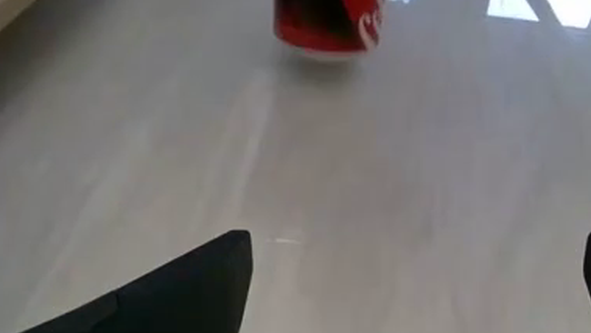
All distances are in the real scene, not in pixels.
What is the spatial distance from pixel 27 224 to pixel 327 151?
142mm

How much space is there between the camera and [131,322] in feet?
0.229

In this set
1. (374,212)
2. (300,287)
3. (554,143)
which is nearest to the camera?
(300,287)

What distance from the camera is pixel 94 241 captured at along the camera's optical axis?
229 millimetres

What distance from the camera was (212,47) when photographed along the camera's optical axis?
33.2 centimetres

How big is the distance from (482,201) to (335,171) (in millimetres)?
75

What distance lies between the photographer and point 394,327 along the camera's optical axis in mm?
198

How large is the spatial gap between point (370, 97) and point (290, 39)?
57 mm

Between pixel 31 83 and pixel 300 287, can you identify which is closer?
pixel 300 287

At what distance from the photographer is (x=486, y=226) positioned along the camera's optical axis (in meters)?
0.231

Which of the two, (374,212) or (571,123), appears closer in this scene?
(374,212)

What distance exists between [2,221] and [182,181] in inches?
3.07

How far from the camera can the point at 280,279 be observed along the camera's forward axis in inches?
8.44

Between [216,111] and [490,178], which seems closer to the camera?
[490,178]

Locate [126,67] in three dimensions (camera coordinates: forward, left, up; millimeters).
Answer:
(317, 100, 59)

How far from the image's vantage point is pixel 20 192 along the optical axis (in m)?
0.250

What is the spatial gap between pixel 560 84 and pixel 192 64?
0.764 feet

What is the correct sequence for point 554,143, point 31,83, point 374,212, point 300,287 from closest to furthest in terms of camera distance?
point 300,287 → point 374,212 → point 554,143 → point 31,83

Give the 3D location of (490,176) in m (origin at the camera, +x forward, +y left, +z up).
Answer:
(0.252, -0.102, -0.005)

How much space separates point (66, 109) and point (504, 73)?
0.860 ft

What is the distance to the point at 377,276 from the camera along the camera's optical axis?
8.41 inches

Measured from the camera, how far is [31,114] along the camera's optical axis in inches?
11.31

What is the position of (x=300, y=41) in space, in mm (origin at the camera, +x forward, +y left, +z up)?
(288, -4, 71)
